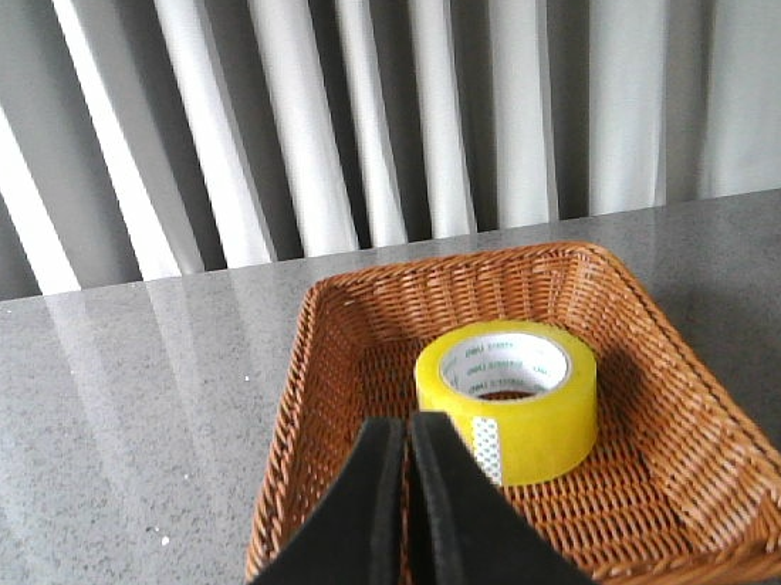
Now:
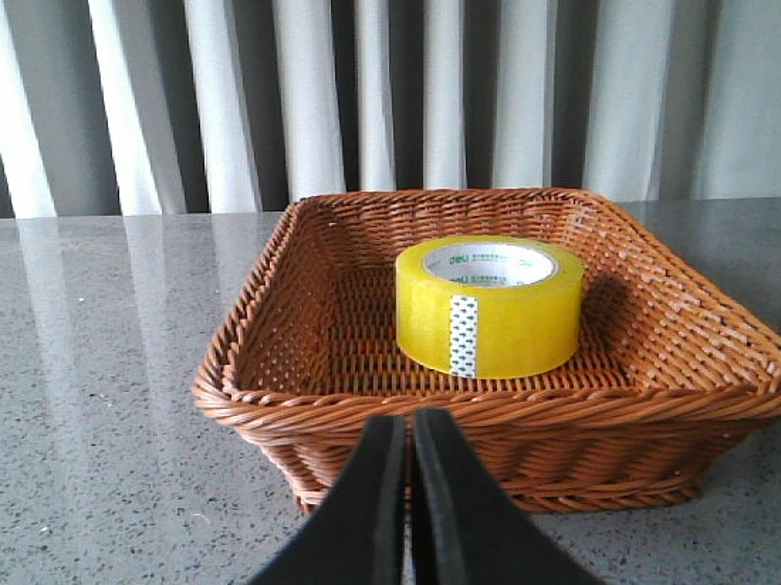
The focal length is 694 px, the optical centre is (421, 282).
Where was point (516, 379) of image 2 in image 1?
[541, 484]
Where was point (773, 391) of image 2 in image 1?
out of view
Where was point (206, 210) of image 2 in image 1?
[223, 266]
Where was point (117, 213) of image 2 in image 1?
[138, 278]
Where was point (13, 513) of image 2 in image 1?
out of view
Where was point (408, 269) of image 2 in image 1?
[427, 383]
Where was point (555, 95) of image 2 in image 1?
[553, 114]
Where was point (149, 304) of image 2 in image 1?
[185, 402]
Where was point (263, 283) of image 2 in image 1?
[293, 420]
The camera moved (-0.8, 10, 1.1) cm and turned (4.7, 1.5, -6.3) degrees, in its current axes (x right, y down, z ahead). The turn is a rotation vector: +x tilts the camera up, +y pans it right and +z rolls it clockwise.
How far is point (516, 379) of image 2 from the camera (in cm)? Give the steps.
Same point in image 1: (541, 484)
Lens distortion: small
Without the rotation = (541, 484) rotated by (-4.7, -1.5, 6.3) degrees = (499, 558)
Shift in y = 558 - 379 = 179 px
Pixels from centre = 558 - 282 = 276 px
Depth = (focal length * move down - pixels from centre * move ahead) / shift = (694 * 10 - 276 * 1.1) / 179 = (6940 - 303.6) / 179 = 6636.4 / 179 = 37.1 cm
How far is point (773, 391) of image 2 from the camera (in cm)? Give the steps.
Same point in image 1: out of view, so can't triangulate
Depth ~ 25.5 cm
